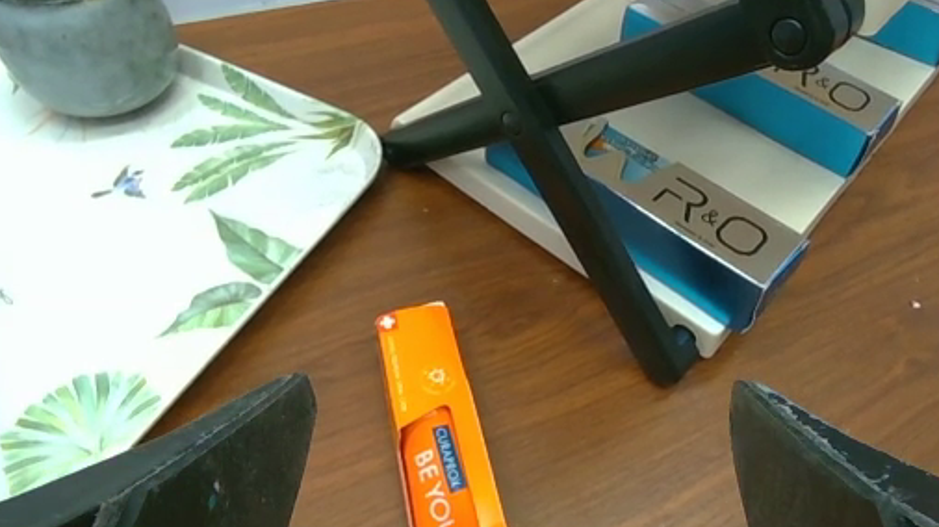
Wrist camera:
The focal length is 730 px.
Prompt: If every pixel's y were replaced by height minus y, which side would the blue Curaprox carton at pixel <689, 234> land on, left or right?
Response: Right.

Prompt: Suppose a camera move to centre the blue Curaprox carton at pixel <689, 234> is too small. Which side of centre will the blue Curaprox carton at pixel <689, 234> still be on, left or right?
Response: Right.

